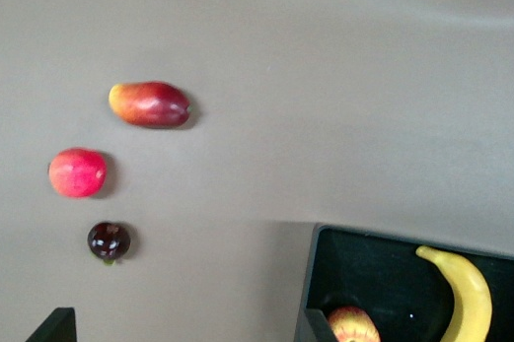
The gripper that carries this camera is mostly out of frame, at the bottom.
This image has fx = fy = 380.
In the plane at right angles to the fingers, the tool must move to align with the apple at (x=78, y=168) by 178 mm to the left and 53 mm up.
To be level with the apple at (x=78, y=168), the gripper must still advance 377 mm.
